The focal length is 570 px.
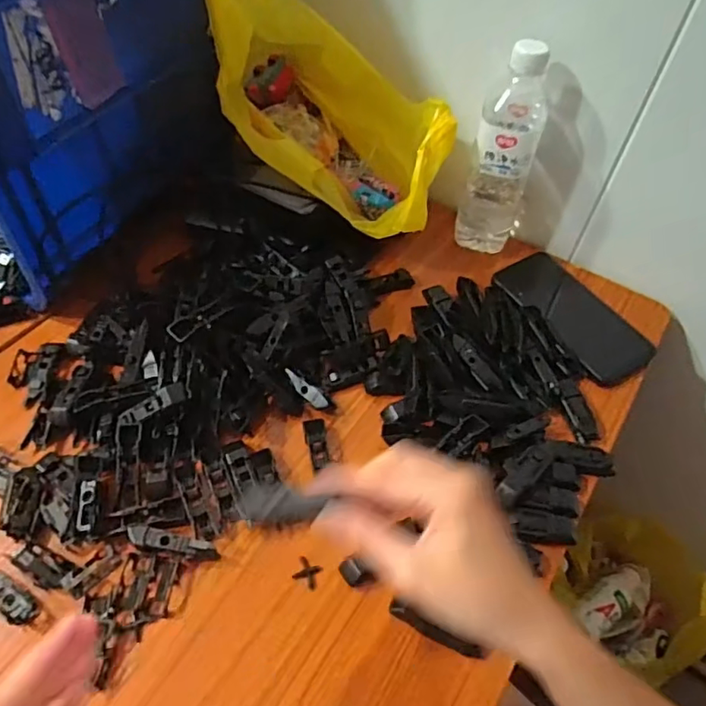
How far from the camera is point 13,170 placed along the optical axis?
0.446 m

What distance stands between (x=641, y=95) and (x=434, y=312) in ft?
0.872

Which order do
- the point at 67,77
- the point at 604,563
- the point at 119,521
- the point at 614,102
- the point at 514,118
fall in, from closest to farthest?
1. the point at 119,521
2. the point at 67,77
3. the point at 614,102
4. the point at 514,118
5. the point at 604,563

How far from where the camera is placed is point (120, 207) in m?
0.562

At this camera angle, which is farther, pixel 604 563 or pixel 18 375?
pixel 604 563

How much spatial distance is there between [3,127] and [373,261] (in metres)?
0.354

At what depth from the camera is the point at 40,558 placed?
16.16 inches

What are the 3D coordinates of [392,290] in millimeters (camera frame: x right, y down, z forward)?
(42, -66, 604)

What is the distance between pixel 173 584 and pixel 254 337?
21.0 cm

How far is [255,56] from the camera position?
2.386ft

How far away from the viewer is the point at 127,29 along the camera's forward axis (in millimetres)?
506

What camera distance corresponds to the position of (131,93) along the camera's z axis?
535mm

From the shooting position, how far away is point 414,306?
585 millimetres

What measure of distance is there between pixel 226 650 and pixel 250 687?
2.9 cm

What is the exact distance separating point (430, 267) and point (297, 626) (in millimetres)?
393

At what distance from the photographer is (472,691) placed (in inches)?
14.67

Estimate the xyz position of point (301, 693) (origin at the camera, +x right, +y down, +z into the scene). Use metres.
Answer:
(-0.033, 0.222, 0.372)

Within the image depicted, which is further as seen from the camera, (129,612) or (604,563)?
(604,563)

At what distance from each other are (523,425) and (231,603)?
0.893 feet

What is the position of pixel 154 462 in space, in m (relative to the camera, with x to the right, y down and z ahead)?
(-0.158, 0.087, 0.455)

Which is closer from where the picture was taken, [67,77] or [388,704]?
[388,704]

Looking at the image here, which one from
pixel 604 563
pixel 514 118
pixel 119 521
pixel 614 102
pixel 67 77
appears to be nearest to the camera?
pixel 119 521

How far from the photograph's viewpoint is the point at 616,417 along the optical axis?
528 millimetres
